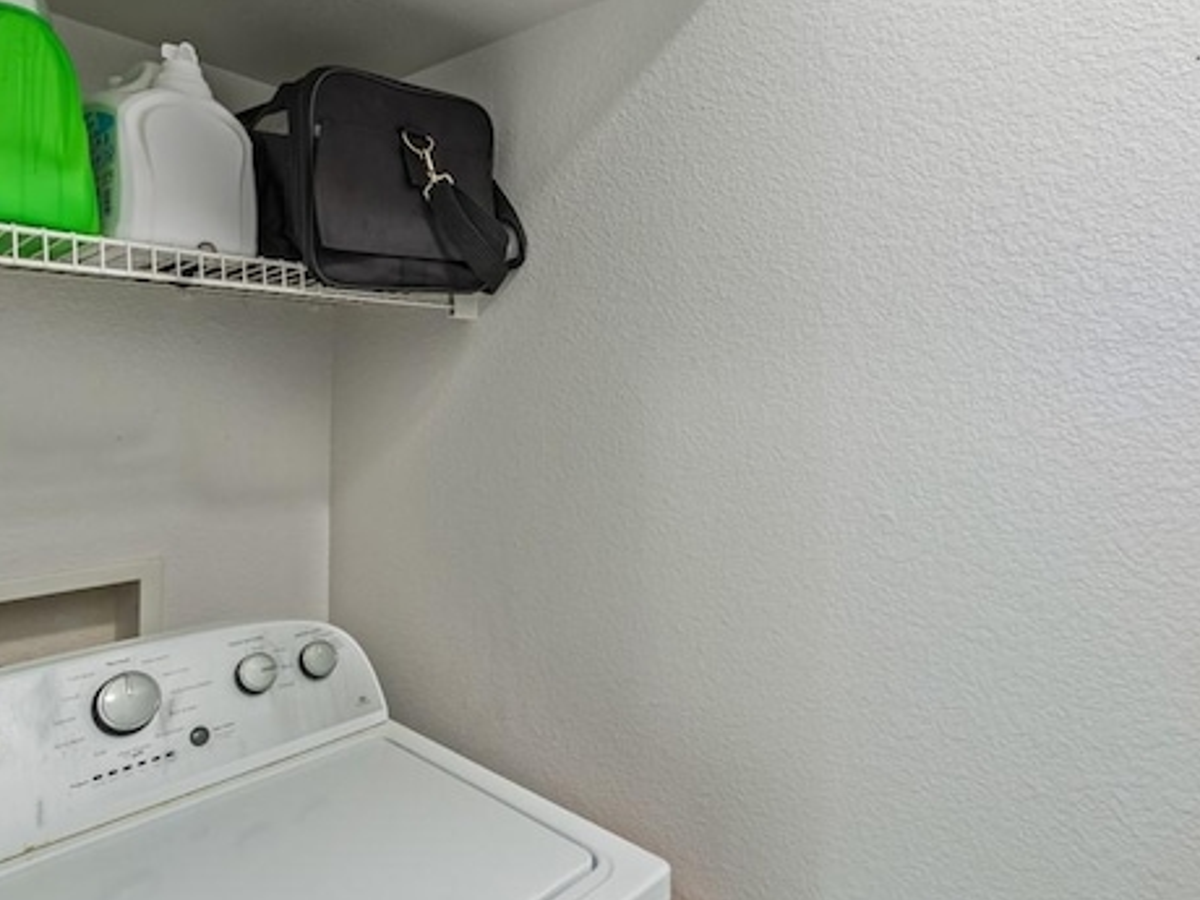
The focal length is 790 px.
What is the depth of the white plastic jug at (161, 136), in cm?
103.0
